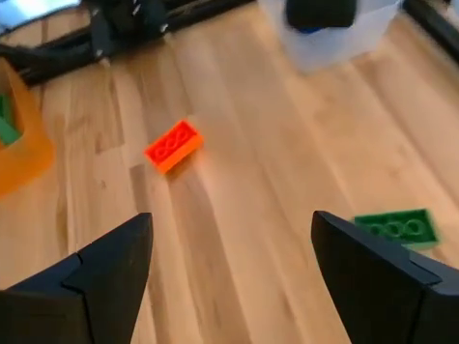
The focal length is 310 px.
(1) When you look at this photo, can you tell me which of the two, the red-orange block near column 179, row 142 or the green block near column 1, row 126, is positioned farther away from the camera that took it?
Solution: The green block
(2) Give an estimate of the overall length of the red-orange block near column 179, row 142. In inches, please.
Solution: 2.5 inches
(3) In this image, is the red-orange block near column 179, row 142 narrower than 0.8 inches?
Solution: Nope
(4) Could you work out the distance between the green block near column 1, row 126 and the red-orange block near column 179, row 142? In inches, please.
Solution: 10.6 inches
